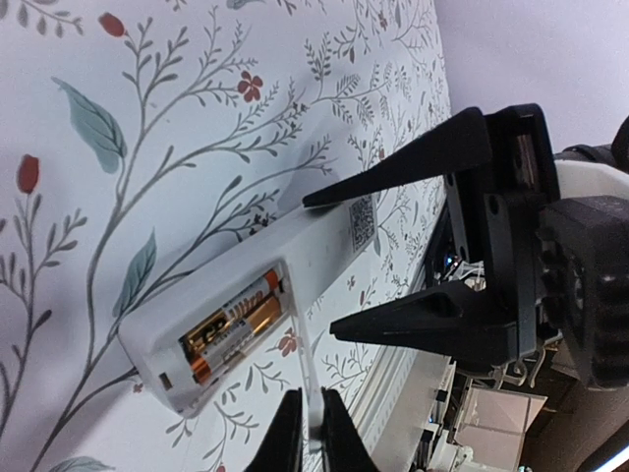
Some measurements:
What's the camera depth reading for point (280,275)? 12.2 cm.
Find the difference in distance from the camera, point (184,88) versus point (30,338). 3.6 cm.
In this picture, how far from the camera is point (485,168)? 13.2 cm.
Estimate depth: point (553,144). 48.7 cm.
